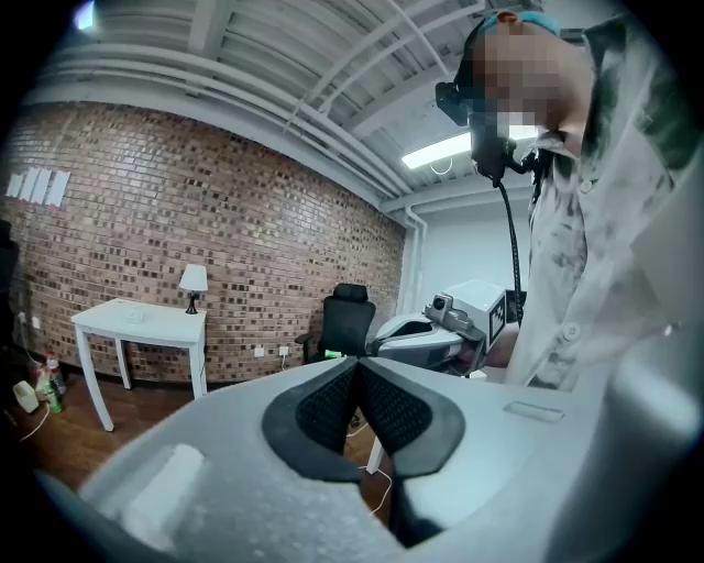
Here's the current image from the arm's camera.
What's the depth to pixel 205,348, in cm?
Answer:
105.0 cm
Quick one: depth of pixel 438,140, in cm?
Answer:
98.4 cm
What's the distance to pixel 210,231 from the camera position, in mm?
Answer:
1053 mm
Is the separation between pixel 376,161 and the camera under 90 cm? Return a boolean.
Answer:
false
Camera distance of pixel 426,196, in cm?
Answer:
189.3 cm
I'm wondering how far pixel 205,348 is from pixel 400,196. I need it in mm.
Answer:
2823 mm
